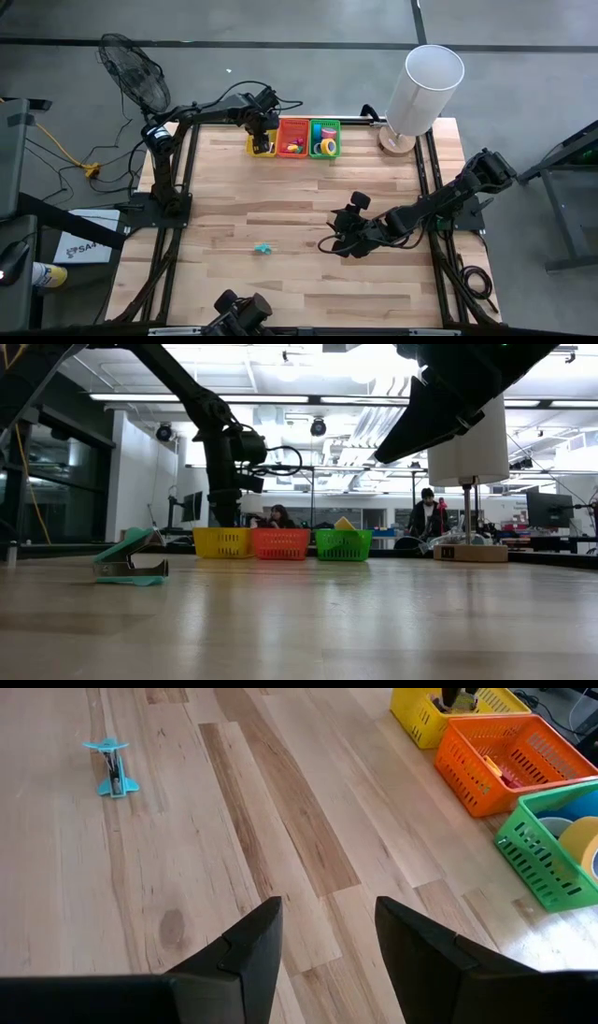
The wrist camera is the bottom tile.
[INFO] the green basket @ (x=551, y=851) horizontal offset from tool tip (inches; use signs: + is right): 8.1
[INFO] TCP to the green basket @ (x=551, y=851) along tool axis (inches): 6.0
